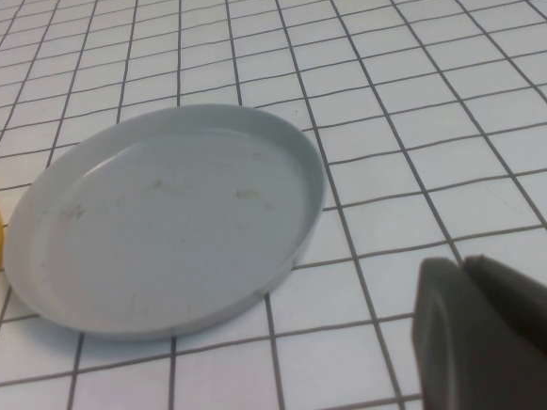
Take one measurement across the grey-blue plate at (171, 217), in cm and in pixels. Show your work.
Actual size: about 18.6 cm
Opposite edges: (6, 277), (324, 171)
Apparent size = sqrt((324 - 6)^2 + (277 - 171)^2) = 335 px
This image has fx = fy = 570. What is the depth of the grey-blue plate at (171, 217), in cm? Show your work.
Depth = focal length * actual size / apparent size = 570 * 18.6 / 335 = 31.6 cm
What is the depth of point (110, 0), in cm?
65.0
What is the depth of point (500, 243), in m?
0.288
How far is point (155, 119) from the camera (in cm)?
40.5
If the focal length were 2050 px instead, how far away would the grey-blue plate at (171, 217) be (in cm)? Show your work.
Depth = focal length * actual size / apparent size = 2050 * 18.6 / 335 = 113.8 cm
